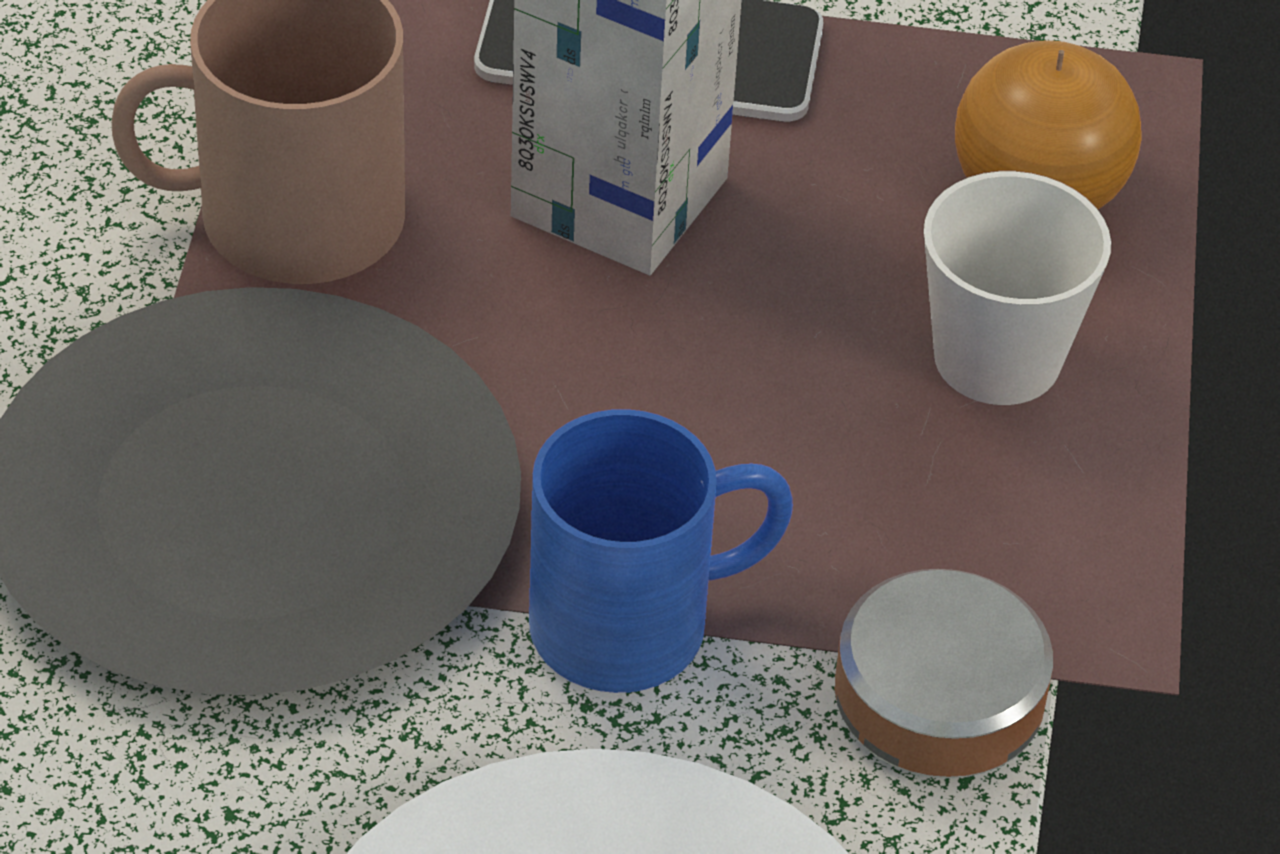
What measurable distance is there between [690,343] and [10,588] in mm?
320

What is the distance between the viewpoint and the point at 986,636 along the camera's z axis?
4.730 feet

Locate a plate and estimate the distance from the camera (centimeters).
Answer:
(253, 491), 151.8 centimeters

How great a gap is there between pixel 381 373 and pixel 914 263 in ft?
0.821

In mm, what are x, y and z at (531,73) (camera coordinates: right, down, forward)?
(-47, -153, 1567)

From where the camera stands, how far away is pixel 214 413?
60.88 inches

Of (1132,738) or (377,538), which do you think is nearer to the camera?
(377,538)

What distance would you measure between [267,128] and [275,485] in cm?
15.2

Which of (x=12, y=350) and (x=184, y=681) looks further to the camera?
(x=12, y=350)

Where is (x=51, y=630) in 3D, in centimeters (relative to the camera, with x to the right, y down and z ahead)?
(-23.5, 8.1, 145.0)

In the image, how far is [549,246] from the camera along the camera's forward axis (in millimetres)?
1627

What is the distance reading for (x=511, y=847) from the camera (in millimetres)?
1396

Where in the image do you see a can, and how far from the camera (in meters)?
(943, 673), 1.428 meters

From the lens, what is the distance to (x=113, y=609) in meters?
1.465

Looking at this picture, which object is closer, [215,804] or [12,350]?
[215,804]

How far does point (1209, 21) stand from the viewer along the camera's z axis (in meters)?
3.152

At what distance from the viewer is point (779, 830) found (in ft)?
4.583

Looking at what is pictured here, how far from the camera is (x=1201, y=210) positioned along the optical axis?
9.824 feet

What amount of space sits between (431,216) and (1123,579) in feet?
1.175
